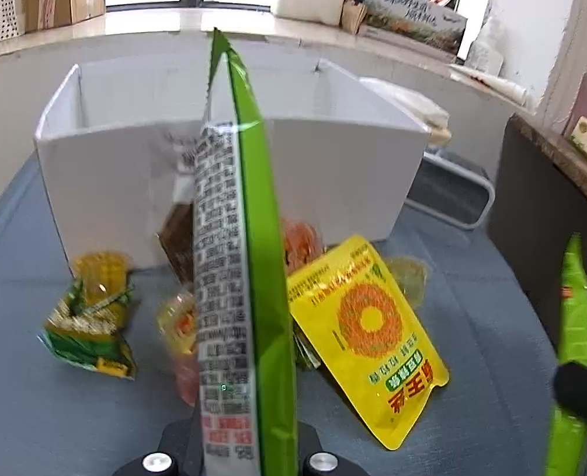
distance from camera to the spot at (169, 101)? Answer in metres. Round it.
0.37 m from the camera.
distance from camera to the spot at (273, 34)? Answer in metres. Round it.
0.50 m from the camera.
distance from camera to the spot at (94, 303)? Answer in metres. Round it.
0.20 m from the camera.
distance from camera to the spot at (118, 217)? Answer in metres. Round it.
0.22 m from the camera.
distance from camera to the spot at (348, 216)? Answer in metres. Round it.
0.31 m from the camera.
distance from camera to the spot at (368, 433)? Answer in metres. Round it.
0.20 m from the camera.
